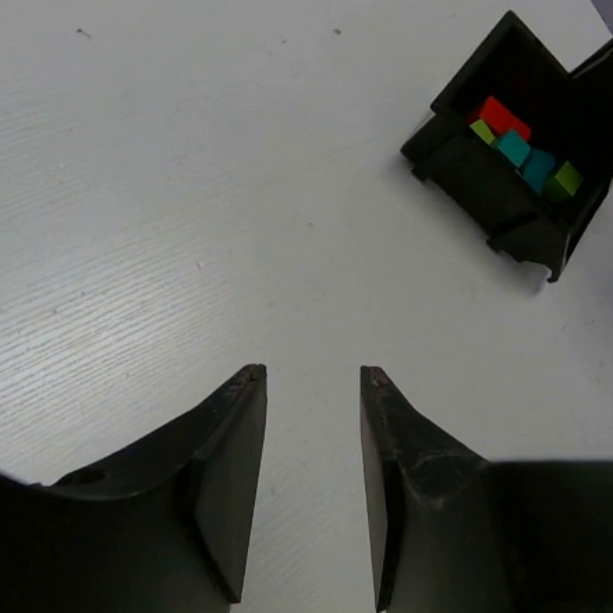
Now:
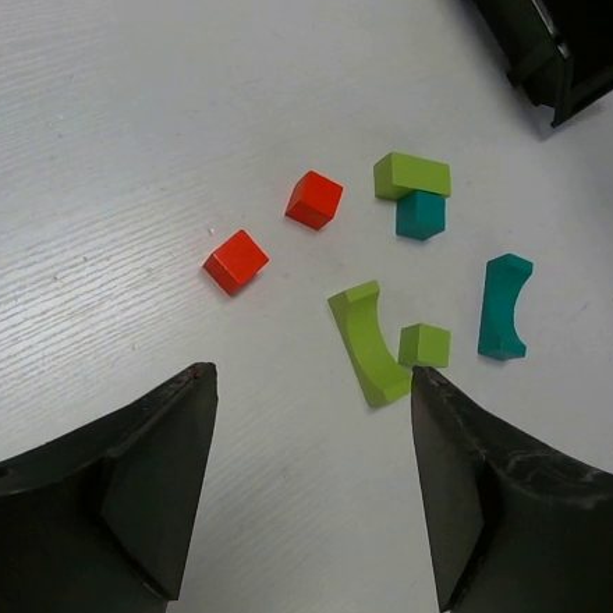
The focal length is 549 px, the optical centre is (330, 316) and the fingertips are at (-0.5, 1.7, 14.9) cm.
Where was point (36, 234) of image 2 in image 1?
[38, 272]
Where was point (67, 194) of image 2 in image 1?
[67, 235]
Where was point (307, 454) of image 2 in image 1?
[295, 473]
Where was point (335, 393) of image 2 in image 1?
[320, 415]
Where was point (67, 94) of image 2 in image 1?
[67, 145]
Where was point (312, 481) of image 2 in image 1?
[299, 499]
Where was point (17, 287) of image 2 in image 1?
[20, 321]
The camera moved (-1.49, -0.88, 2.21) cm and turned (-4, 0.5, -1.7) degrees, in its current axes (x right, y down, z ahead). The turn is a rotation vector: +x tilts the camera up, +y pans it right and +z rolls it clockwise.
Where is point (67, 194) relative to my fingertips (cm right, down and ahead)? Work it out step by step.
In image 1: (67, 235)
Lens distortion: small
With the camera's turn undone = (67, 235) rotated by (4, -0.5, 1.7) degrees = (61, 187)
Disparity in y = 187 - 194 = -7 px, too small to triangulate
Estimated depth: about 30.1 cm
Right of the camera: about -14.6 cm
Down from the camera: about -6.7 cm
From the fingertips = (right, down, depth) - fingertips = (-14.6, -6.7, 30.1) - (-0.5, 1.7, 14.9) = (-14.1, -8.4, 15.2) cm
Between the fingers? no
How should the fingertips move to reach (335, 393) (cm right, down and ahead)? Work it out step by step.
In image 1: (320, 415)
Lens distortion: small
With the camera's turn undone = (320, 415) rotated by (4, -0.5, 1.7) degrees = (313, 375)
Disparity in x = 313 - 335 = -22 px
Pixels from centre = 313 - 330 = -17 px
Depth = (focal length * move right - pixels from centre * move ahead) / disparity = (549 * (-1.49) - (-17) * 2.21) / (-22) = (-818.01 - (-37.57)) / (-22) = -780.44 / (-22) = 35.5 cm
Right of the camera = (x - centre x) * depth / focal length = (335 - 330) * 35.5 / 549 = 0.3 cm
Down from the camera = (y - centre y) * depth / focal length = (393 - 316) * 35.5 / 549 = 5.0 cm
From the fingertips = (right, down, depth) - fingertips = (0.3, 5.0, 35.5) - (-0.5, 1.7, 14.9) = (0.8, 3.3, 20.6) cm
Between the fingers? no
